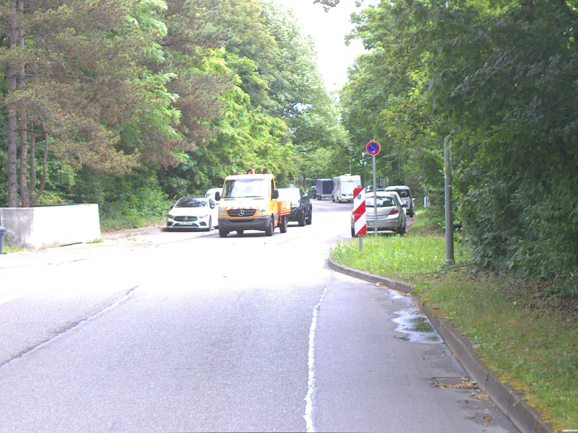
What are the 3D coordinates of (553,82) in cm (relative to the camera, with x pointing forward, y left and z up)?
(1144, -243, 122)

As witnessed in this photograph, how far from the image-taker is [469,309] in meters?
14.2

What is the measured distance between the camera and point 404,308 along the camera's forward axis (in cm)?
1632

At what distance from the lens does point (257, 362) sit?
11195 mm

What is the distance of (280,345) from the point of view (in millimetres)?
12463

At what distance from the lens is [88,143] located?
36.0 meters

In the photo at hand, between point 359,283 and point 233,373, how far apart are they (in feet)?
32.4

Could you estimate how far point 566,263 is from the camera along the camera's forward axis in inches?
546

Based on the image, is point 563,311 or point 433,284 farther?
point 433,284

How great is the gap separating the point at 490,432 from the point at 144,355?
4.42 metres

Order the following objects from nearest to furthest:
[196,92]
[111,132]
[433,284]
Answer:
1. [433,284]
2. [111,132]
3. [196,92]

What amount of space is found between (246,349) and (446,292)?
5005 mm

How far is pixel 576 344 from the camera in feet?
32.6

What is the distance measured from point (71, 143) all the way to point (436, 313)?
72.8 ft

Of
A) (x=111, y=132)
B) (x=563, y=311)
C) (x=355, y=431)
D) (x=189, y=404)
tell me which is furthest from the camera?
(x=111, y=132)

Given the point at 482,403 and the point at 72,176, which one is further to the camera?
the point at 72,176

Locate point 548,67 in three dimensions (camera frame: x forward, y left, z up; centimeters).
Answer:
(1191, -249, 142)

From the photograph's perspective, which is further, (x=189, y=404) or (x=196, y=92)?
(x=196, y=92)

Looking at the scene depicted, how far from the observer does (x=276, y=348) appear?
1216 centimetres

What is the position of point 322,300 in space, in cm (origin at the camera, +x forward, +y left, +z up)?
(1744, -47, -118)

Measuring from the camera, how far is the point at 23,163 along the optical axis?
37809 mm

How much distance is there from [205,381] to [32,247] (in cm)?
2028

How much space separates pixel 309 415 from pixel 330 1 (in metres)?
10.9
